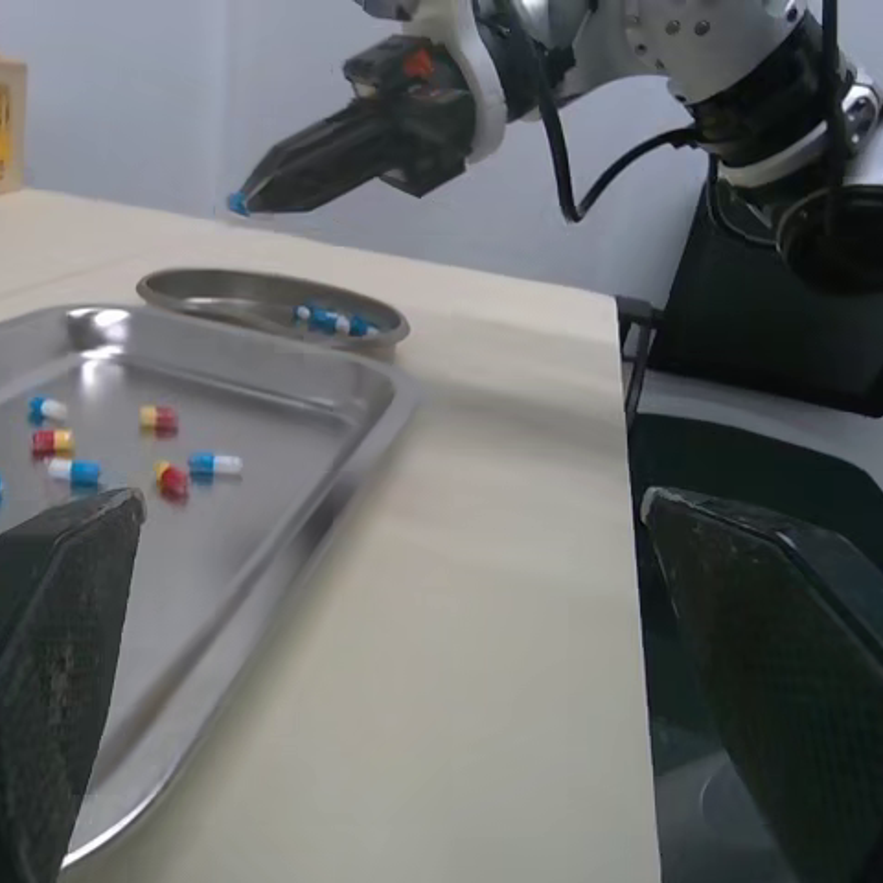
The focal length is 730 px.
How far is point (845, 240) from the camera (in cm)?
32.2
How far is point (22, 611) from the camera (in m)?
0.064
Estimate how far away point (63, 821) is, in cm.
6.9
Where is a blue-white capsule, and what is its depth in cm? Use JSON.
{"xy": [81, 473], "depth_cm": 28.4}
